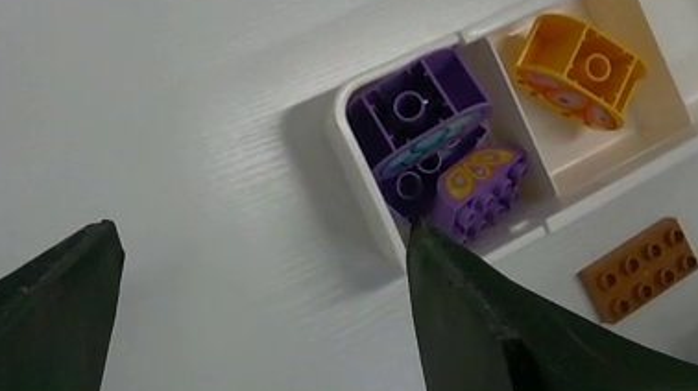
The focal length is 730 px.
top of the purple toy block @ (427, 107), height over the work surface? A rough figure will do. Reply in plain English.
Its top is 7 cm up.
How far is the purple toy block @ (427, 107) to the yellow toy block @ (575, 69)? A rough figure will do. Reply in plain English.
Straight line: 9 cm.
